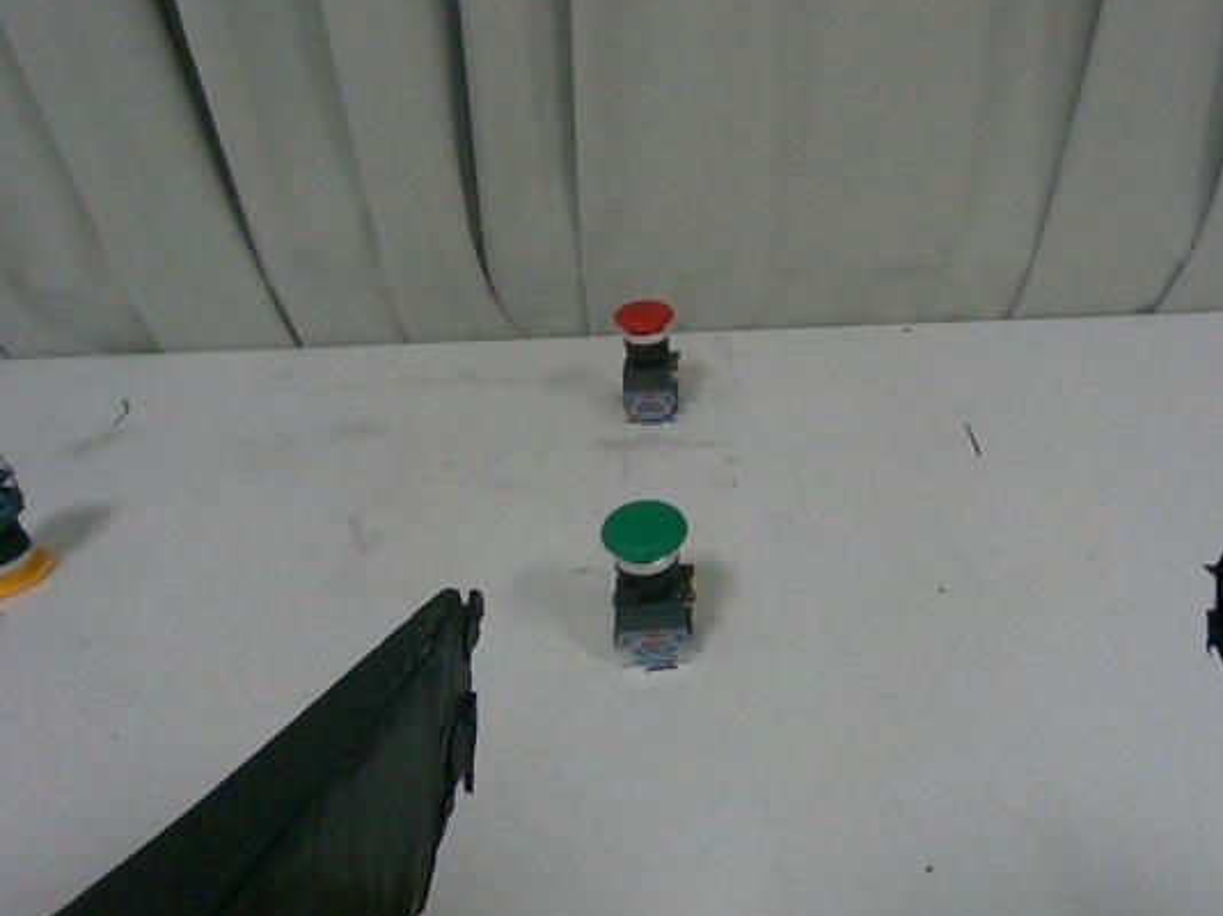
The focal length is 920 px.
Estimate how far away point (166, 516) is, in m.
0.540
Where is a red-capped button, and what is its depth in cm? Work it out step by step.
Position in the image: (644, 319)
Opposite edges: (614, 318), (672, 318)
Size in the image = 672 - 614 = 58 px
True size ≈ 3.6 cm
Distance = focal length · true size / size in the image = 920 · 3.6 / 58 = 57.1 cm
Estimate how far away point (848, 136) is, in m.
0.616
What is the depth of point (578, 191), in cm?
62.8
